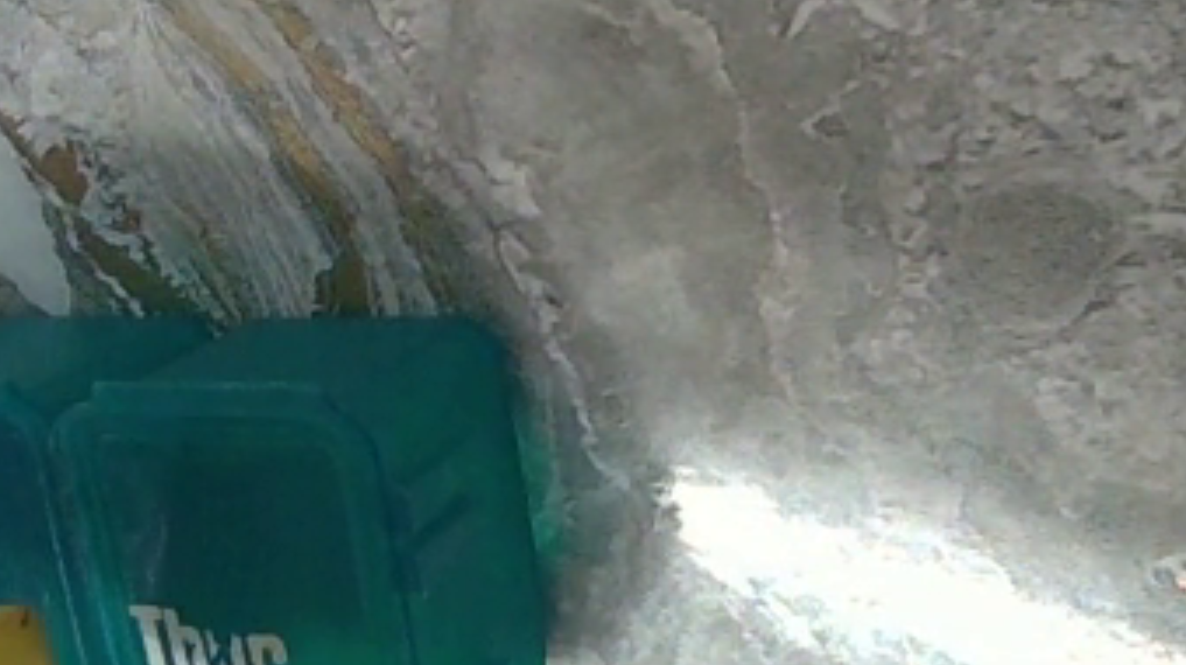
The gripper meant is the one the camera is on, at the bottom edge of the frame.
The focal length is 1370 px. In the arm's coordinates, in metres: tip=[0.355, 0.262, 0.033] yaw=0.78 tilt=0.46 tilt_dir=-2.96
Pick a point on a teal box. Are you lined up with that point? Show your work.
Teal box: at (309, 561)
Going straight down, the gripper lands at: (745, 552)
Error right in the image ≈ -0.023 m
Error up in the image ≈ 0.006 m
Image right, in the arm's axes = (cos(yaw), sin(yaw)) = (cos(0.78), sin(0.78)) = (0.711, 0.703)
Image up, in the arm's axes = (-sin(yaw), cos(yaw)) = (-0.703, 0.711)
Move = error right * image right + error up * image up = -0.023 * (0.711, 0.703) + 0.006 * (-0.703, 0.711) = (-0.021, -0.012) m
New position = tip + move = (0.355, 0.262) + (-0.021, -0.012) = (0.334, 0.250) m
Length of the move = sqrt((-0.021)^2 + (-0.012)^2) = 0.024 m
Lined up (within 0.02 m)? 0.024 >= 0.02, so no
